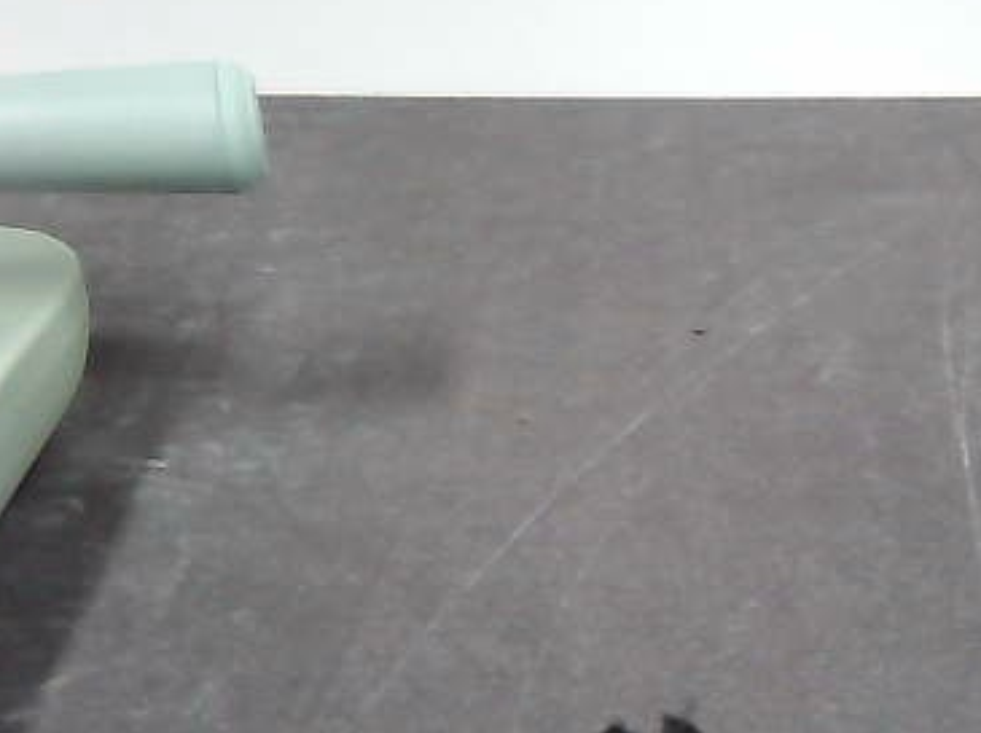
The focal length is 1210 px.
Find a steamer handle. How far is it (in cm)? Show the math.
Location: (87, 122)
Edges: (86, 71), (86, 189)
Span in pixels = 189 - 71 = 118 px
Real span ≈ 2.8 cm
Distance from the camera = focal length · real span / span in pixels = 1210 · 2.8 / 118 = 28.7 cm
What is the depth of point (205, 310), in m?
0.458
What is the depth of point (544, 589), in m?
0.328
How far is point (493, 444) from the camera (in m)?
0.386
